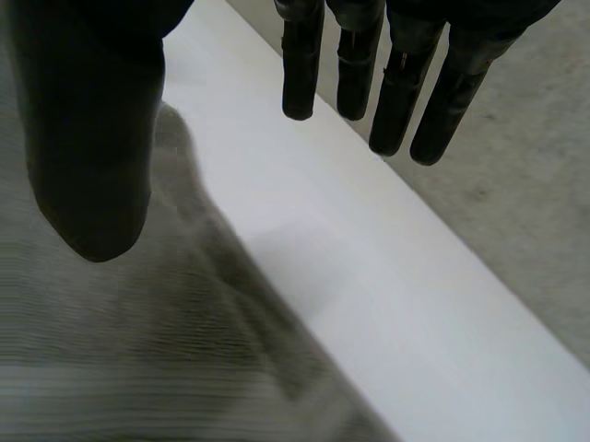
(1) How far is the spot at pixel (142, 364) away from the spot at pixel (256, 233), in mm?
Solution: approx. 166 mm
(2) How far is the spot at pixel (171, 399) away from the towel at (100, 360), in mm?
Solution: approx. 46 mm
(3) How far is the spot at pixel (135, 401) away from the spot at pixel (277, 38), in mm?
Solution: approx. 731 mm
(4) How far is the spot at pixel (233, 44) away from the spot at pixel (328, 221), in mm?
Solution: approx. 436 mm
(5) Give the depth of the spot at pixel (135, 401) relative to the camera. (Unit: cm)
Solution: approx. 20.1 cm
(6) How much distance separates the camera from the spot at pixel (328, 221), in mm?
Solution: approx. 434 mm
